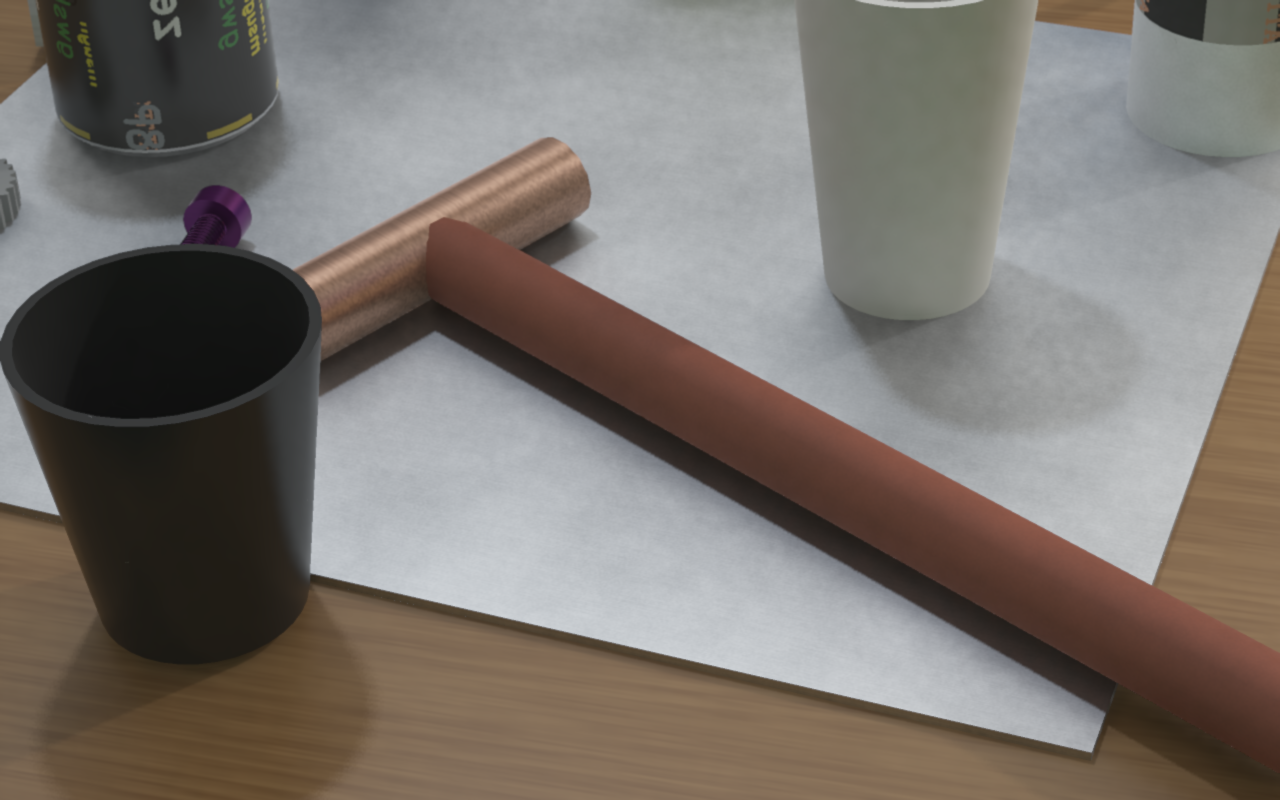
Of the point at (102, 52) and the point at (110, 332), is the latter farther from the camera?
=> no
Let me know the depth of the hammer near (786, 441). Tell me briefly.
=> Maybe 715 mm.
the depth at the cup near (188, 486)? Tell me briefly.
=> Depth: 642 mm.
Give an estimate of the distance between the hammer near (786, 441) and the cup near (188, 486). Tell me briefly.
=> approx 162 mm
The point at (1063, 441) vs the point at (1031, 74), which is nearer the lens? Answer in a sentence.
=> That would be the point at (1063, 441).
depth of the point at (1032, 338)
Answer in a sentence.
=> I'd estimate 788 mm.
